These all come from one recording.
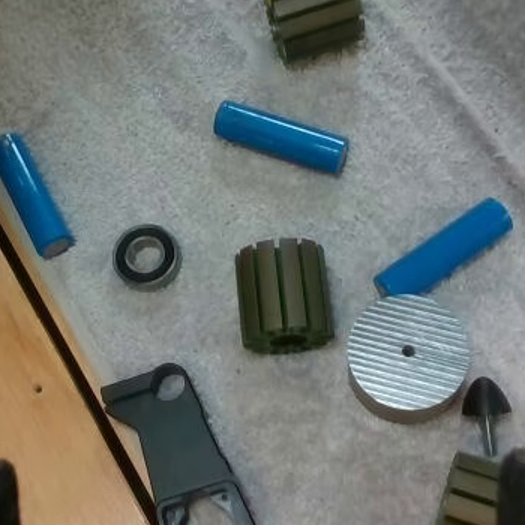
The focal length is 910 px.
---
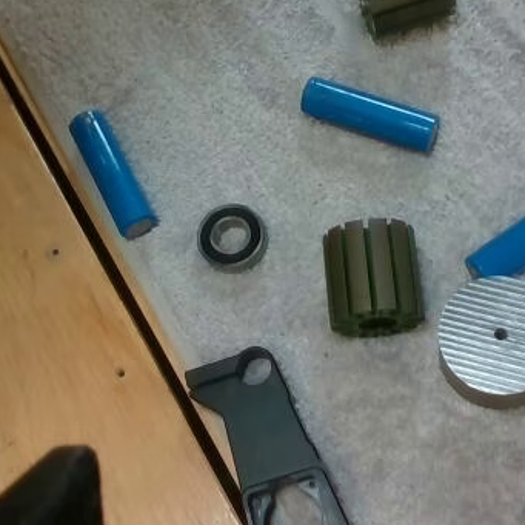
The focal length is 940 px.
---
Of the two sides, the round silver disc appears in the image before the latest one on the right.
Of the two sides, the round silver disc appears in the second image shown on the right.
